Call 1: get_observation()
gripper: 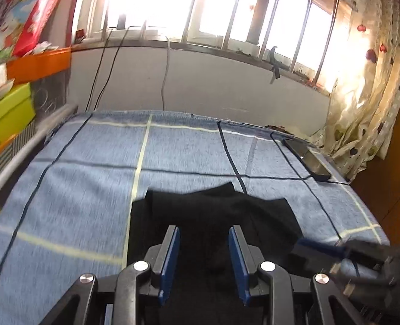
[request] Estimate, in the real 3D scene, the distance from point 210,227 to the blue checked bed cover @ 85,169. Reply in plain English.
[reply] I get 21.0 centimetres.
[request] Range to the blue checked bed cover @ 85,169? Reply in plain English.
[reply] 25.3 centimetres from the camera.
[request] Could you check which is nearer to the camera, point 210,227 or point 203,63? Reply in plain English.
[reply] Point 210,227, it seems.
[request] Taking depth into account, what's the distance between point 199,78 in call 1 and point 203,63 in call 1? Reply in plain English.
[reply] About 5.4 centimetres apart.
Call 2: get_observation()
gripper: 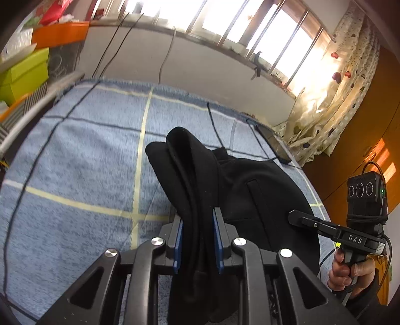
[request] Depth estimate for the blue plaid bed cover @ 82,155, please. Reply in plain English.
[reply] Approximately 16.8 centimetres.
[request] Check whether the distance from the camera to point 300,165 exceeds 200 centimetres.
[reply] no
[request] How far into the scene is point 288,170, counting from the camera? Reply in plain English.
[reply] Roughly 40.5 centimetres.
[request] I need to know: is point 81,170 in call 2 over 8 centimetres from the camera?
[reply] yes
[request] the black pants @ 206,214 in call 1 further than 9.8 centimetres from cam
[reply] yes
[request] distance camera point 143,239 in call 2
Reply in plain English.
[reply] Approximately 14.2 centimetres.
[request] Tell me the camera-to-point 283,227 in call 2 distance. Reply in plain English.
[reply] 15.3 centimetres, roughly.
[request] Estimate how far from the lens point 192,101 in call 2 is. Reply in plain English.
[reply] 39.5 centimetres, roughly.
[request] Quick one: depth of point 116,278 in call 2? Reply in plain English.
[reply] It's roughly 5.3 centimetres from the lens.
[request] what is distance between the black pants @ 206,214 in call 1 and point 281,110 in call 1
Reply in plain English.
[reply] Approximately 64.1 centimetres.
